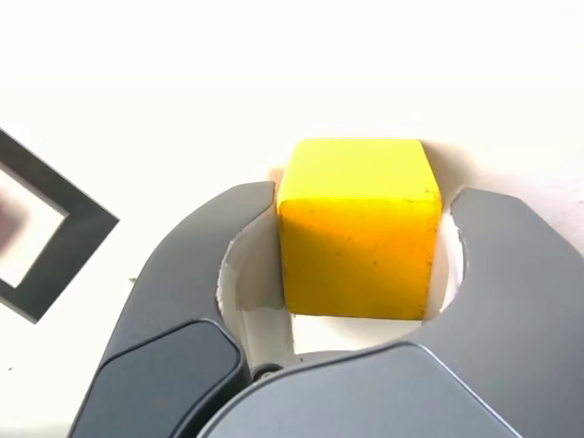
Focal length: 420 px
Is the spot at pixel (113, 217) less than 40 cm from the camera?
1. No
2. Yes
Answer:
2. Yes
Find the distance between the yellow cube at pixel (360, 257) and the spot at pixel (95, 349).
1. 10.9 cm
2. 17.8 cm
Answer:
2. 17.8 cm
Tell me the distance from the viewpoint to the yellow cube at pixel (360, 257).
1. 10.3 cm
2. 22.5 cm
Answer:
1. 10.3 cm
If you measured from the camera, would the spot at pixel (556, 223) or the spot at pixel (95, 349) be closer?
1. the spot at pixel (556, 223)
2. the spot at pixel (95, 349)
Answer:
1. the spot at pixel (556, 223)
